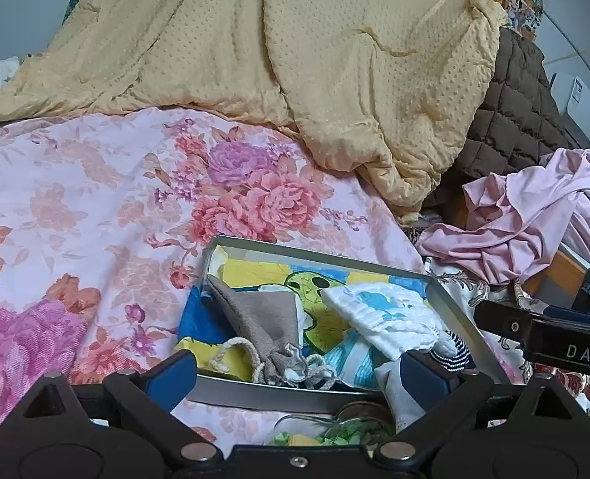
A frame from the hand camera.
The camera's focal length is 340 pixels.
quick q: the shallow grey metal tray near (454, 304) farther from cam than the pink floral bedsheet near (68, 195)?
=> yes
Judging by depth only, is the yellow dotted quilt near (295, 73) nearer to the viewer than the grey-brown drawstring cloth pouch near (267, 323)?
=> no
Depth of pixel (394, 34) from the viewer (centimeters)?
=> 87.2
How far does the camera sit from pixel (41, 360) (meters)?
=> 0.181
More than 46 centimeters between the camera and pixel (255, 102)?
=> yes
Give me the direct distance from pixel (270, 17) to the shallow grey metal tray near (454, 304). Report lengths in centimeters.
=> 80.8
